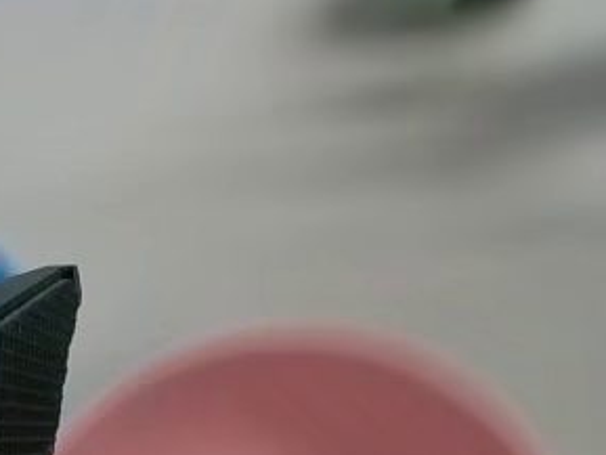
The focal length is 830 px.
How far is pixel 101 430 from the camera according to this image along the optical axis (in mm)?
227

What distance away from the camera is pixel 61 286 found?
9.6cm

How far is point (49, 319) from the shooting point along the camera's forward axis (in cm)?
9.1

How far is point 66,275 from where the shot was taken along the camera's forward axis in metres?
0.101

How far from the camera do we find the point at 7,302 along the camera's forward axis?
82 millimetres

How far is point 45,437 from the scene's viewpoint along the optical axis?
0.087 meters
